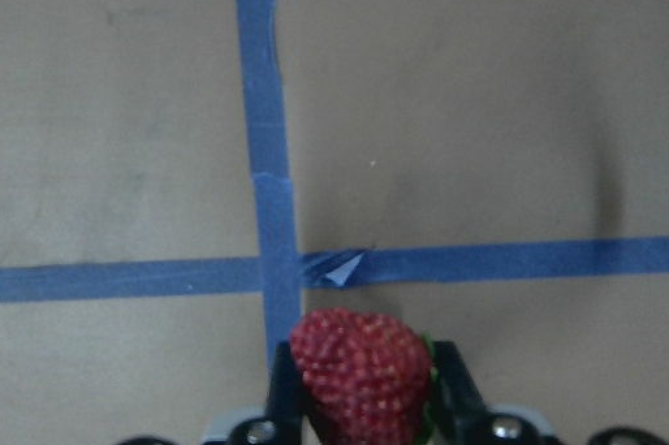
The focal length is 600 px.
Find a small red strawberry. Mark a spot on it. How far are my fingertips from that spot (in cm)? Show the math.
Where the fingertips would meet: pixel (365, 379), depth ≈ 16.0 cm
Small red strawberry: pixel (365, 364), depth ≈ 14.0 cm
Forward = object depth − fingertip depth = 14.0 − 16.0 = -2.0 cm
Right of the fingertips ≈ -0.2 cm
Down from the fingertips ≈ -1.1 cm
Straight-line distance = √(forward² + right² + down²) = √((-2.0)² + (-0.2)² + (-1.1)²) = 2.3 cm
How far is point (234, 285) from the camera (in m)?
0.16
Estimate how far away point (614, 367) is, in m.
0.17
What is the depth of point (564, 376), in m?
0.17
